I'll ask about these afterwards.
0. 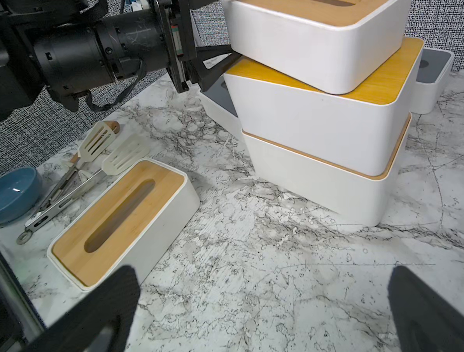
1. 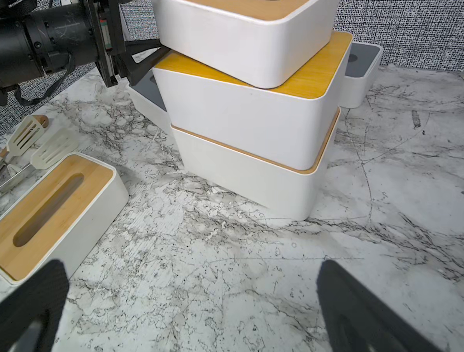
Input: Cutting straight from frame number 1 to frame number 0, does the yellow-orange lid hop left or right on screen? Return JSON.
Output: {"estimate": "right"}
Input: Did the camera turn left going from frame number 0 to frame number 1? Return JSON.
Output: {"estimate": "no"}
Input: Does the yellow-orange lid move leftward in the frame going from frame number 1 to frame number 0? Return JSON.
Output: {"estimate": "no"}
